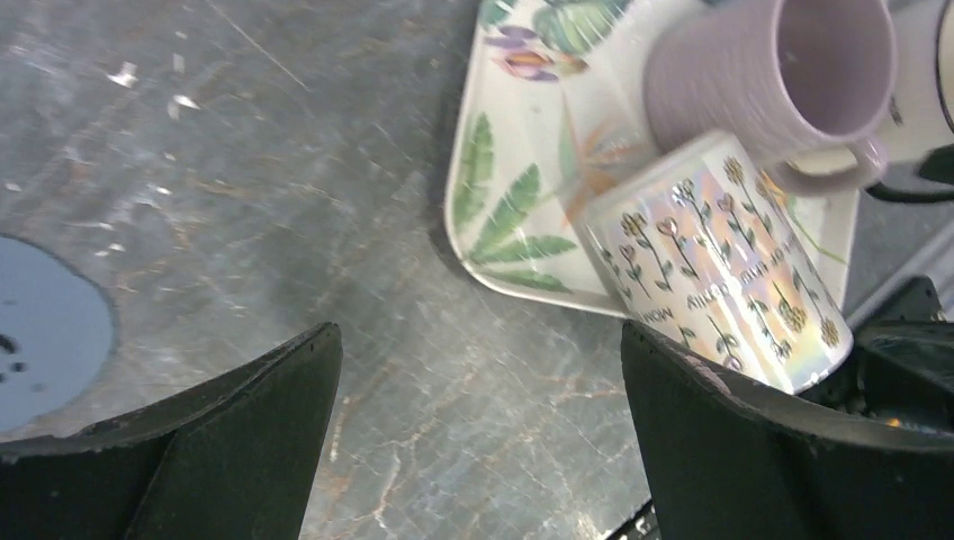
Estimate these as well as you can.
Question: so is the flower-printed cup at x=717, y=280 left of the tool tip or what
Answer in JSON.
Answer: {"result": false}

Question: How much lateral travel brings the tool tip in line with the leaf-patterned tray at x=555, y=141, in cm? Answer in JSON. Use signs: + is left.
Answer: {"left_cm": -4.4}

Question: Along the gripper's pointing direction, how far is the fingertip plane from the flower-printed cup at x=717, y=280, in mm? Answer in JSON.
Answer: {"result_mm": 51}

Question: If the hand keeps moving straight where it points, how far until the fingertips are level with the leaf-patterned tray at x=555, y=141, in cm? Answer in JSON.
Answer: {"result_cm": 15.7}

